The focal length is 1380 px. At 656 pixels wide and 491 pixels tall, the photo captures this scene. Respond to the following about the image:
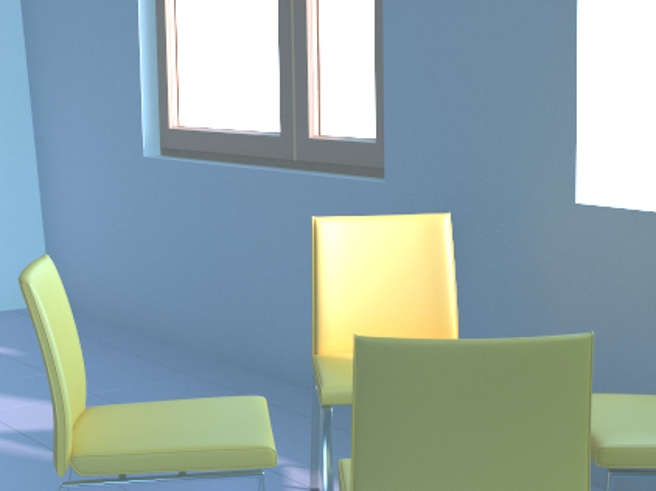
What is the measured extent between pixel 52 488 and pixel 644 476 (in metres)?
1.62

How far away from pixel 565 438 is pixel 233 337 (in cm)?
288

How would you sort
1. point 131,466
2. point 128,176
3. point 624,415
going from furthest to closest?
point 128,176
point 624,415
point 131,466

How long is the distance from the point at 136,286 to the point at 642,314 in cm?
256

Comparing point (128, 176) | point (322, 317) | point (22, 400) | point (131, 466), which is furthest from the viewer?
point (128, 176)

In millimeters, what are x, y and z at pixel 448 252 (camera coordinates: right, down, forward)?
(293, 17, 3409)

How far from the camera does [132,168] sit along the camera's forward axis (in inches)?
210

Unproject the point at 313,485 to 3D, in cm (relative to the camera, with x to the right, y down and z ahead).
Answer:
(-4, 61, 350)

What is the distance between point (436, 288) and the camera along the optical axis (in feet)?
11.2

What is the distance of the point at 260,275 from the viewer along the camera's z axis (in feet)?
15.4

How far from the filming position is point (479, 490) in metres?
2.07

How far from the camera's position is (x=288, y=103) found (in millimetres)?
4540

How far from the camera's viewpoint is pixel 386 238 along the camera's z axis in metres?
3.42

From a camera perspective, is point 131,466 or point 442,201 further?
point 442,201

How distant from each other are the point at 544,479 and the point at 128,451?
847mm

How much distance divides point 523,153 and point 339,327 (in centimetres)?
69

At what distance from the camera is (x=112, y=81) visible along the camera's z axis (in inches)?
213

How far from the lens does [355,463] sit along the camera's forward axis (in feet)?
6.82

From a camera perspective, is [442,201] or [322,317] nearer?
[322,317]

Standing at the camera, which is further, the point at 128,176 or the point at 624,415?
the point at 128,176

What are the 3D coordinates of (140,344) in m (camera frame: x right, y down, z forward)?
(-0.72, 0.38, 5.26)

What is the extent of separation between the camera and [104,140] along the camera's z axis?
18.1 ft

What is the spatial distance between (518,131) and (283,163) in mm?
1203
